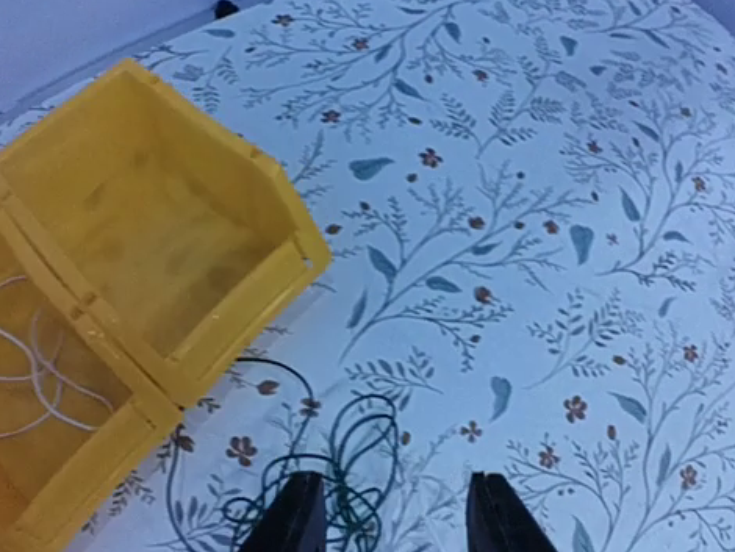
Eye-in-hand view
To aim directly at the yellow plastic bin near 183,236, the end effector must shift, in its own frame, down.
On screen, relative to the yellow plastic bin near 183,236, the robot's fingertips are lower.
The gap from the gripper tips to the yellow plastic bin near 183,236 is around 0.270 m.
